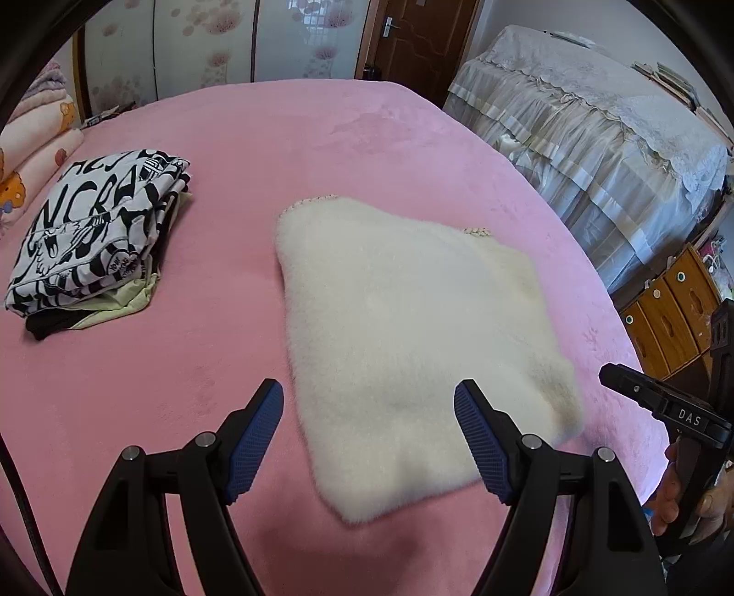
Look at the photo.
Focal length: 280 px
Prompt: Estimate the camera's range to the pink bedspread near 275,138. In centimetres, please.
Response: 52.1

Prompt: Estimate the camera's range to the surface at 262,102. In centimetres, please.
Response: 68.2

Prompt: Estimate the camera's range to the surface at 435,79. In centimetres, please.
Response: 199.3

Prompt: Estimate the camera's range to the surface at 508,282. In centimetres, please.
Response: 31.6

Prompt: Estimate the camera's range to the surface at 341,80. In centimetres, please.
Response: 95.9

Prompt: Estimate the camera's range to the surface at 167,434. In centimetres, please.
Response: 19.7

